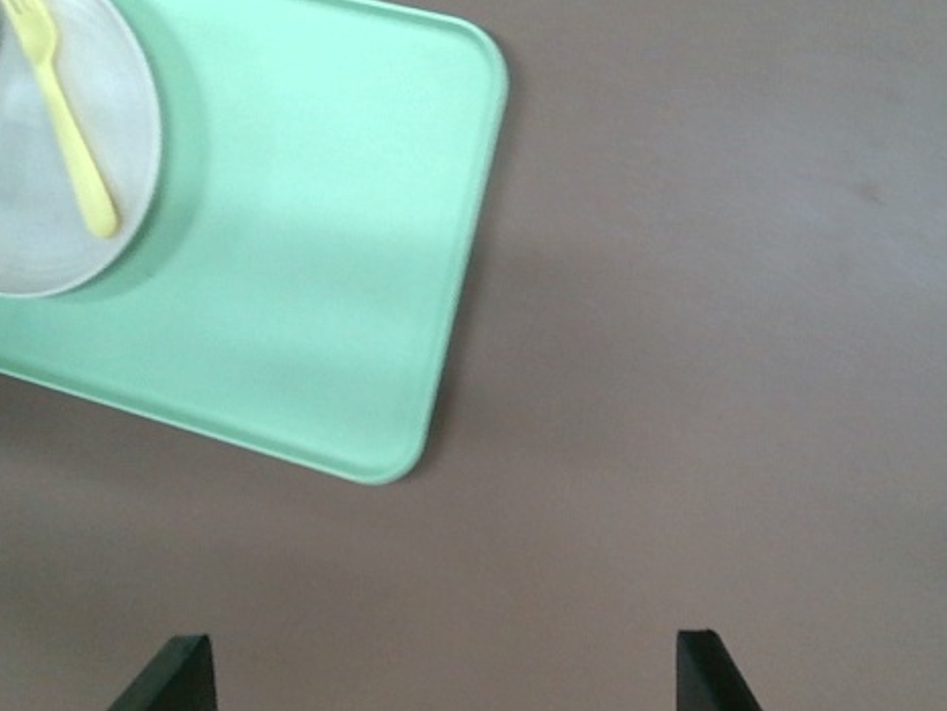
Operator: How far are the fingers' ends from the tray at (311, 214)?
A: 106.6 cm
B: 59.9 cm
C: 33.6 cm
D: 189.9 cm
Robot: C: 33.6 cm
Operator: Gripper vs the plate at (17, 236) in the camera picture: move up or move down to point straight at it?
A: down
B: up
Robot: B: up
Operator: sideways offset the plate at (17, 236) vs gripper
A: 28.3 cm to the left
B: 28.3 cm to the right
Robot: A: 28.3 cm to the left
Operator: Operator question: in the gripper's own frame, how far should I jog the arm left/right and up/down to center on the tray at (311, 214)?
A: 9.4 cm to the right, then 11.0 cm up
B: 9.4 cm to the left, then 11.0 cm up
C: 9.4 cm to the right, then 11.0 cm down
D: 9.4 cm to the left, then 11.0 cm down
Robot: B: 9.4 cm to the left, then 11.0 cm up
